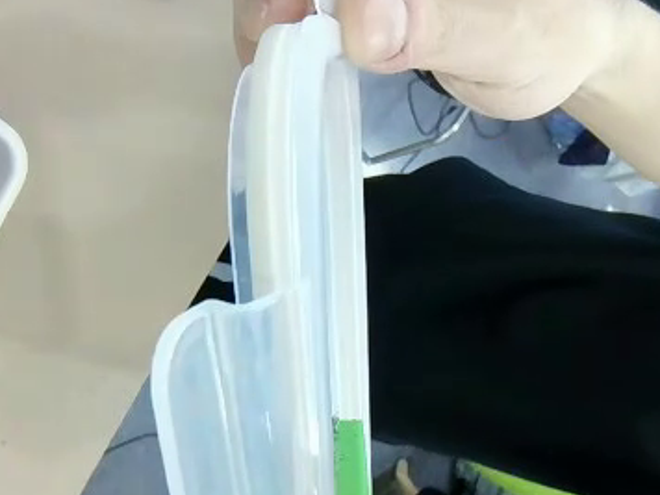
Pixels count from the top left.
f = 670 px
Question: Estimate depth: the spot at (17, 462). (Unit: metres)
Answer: 0.499 metres

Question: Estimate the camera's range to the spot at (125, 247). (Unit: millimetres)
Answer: 546 millimetres

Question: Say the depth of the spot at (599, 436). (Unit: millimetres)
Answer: 532 millimetres

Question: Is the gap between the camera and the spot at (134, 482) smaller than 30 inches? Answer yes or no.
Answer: No

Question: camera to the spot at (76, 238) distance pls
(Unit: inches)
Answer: 20.2 inches

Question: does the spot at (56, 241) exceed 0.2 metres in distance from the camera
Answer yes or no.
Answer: Yes

